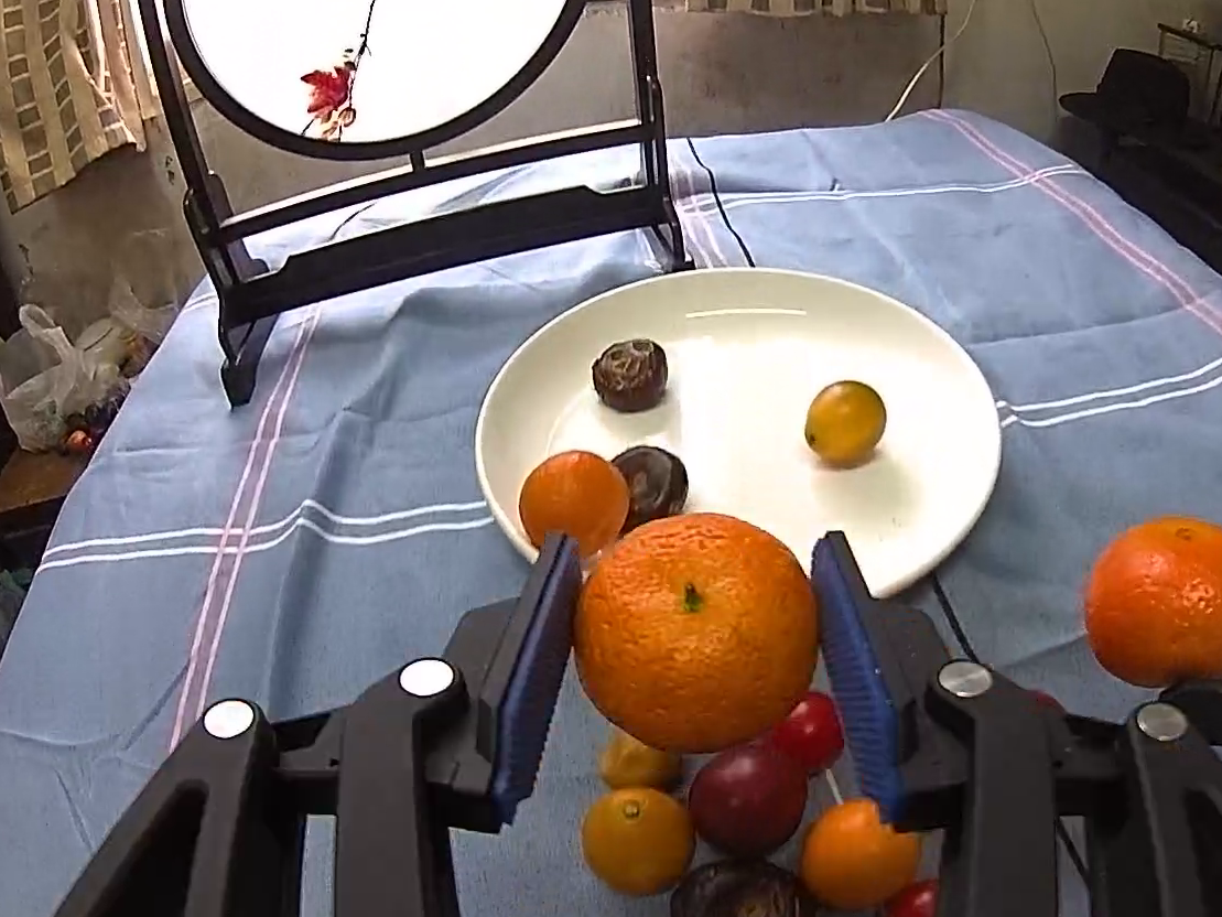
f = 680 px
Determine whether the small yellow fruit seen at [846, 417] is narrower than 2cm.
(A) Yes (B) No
B
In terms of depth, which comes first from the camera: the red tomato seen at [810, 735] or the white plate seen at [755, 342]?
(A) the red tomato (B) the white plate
A
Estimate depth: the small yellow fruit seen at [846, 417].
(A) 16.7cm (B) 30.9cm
B
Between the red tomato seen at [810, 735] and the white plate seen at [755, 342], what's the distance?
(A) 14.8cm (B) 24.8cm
B
